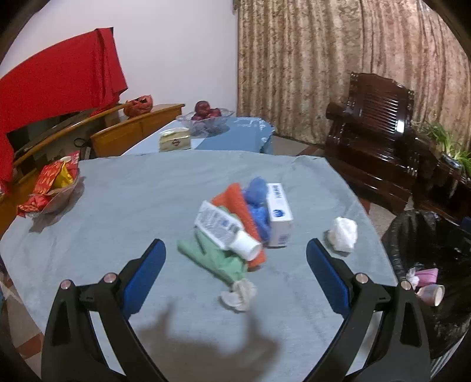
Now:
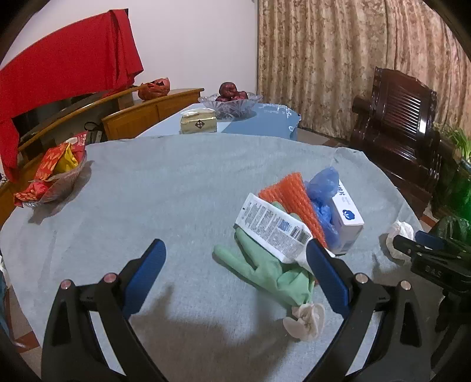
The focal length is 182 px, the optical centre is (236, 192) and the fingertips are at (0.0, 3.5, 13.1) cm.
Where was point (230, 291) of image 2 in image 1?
[188, 273]
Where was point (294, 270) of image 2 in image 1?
[233, 255]
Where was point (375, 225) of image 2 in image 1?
[322, 222]
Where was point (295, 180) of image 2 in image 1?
[233, 189]
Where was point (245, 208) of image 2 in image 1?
[200, 212]
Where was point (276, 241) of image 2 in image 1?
[219, 234]
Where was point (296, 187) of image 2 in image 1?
[234, 193]
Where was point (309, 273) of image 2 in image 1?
[242, 258]
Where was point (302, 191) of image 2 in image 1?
[239, 196]
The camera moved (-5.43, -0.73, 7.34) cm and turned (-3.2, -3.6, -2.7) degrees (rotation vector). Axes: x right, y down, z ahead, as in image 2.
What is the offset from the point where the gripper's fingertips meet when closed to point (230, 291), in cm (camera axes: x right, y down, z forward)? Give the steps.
In image 1: (188, 273)
Lens distortion: large, but it mostly cancels out here
With the camera's turn undone = (188, 273) rotated by (3.2, 3.6, 2.7) degrees = (198, 258)
Disparity in y = 258 - 291 = -33 px
Pixels from centre = 258 - 192 = 66 px
Depth = (focal length * move down - pixels from centre * move ahead) / disparity = (182 * (-0.73) - 66 * 7.34) / (-33) = (-132.86 - 484.44) / (-33) = -617.3 / (-33) = 18.7 cm
Right of the camera ~ -0.7 cm
Down from the camera ~ 11.4 cm
Offset = (right, down, depth) - fingertips = (-0.7, 11.4, 18.7) - (0.0, 3.5, 13.1) = (-0.7, 7.9, 5.6) cm
If I closed now, would that point be between the fingertips? no
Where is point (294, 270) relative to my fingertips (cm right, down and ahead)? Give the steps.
In image 1: (233, 255)
Lens distortion: too large to triangulate
Depth ~ 16.8 cm
Right of the camera ~ 6.0 cm
Down from the camera ~ 8.0 cm
Offset = (right, down, depth) - fingertips = (6.0, 8.0, 16.8) - (0.0, 3.5, 13.1) = (6.0, 4.5, 3.7) cm
If I closed now, would that point be between the fingertips? no
